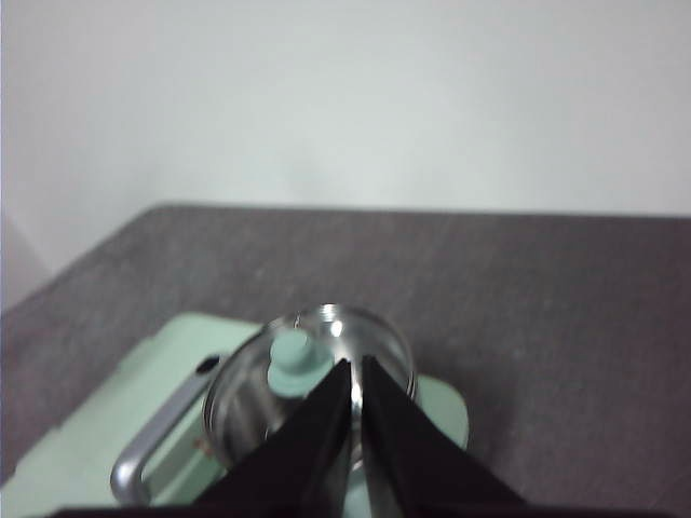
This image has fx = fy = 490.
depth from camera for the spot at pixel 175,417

roughly 392mm

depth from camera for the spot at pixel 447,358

roughly 542mm

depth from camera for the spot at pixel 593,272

roughly 602mm

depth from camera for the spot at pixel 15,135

roughly 1171mm

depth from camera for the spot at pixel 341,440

roughly 98mm

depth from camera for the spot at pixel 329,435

roughly 84mm

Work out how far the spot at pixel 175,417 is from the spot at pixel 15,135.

roughly 1110mm

